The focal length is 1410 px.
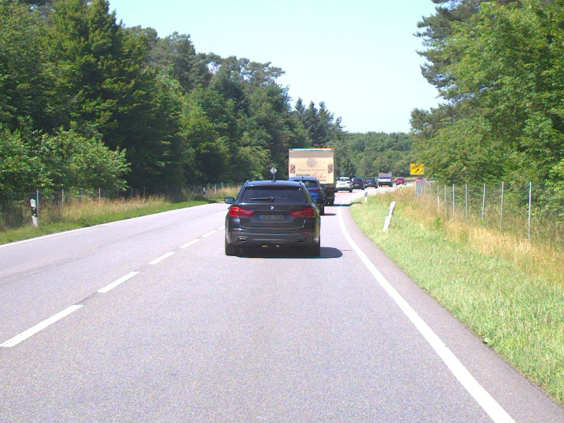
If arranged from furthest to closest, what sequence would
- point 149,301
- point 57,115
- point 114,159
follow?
point 57,115 > point 114,159 > point 149,301

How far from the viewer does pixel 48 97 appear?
79.6 m

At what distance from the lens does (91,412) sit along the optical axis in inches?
363

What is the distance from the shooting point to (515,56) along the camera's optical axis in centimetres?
4284

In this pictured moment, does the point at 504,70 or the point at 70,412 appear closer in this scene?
the point at 70,412

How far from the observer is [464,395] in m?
9.89

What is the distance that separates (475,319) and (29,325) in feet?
15.3

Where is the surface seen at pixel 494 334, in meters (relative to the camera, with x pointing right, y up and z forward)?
(2.01, -1.15, 13.27)

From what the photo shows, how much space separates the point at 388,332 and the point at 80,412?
5.50 metres

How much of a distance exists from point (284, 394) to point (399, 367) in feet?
5.93

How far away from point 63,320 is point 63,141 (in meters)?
50.4

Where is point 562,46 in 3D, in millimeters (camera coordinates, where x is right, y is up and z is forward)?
(8071, 4728, 40413)

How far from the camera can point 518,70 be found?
45.4 m

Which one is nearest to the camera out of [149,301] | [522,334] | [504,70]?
[522,334]

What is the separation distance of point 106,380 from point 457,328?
16.2 ft

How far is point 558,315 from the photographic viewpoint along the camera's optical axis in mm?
13926

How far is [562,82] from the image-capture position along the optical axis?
1586 inches

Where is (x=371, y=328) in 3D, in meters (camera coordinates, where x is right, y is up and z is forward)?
(0.91, -1.19, 14.39)

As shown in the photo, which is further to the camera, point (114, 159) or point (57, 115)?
point (57, 115)

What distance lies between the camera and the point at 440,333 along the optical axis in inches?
550

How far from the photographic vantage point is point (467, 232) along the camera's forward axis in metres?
33.8

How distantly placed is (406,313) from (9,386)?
6.58m

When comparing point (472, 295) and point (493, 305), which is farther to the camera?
point (472, 295)
